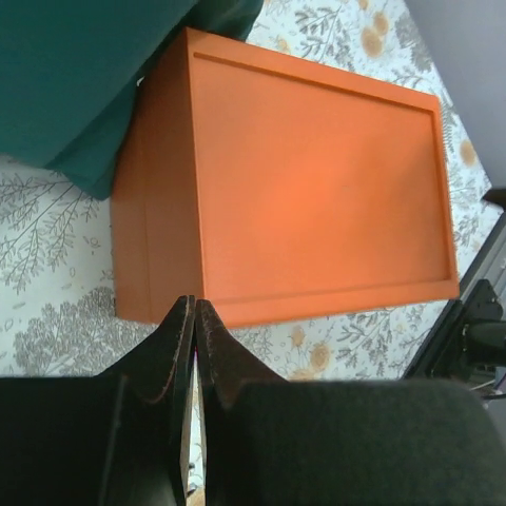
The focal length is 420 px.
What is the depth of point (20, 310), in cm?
30.4
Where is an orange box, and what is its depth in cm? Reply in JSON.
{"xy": [280, 194], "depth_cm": 24.3}
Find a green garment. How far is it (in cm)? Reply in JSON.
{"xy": [30, 81], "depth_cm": 16.5}
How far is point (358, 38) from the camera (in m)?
0.518
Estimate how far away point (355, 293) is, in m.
0.265
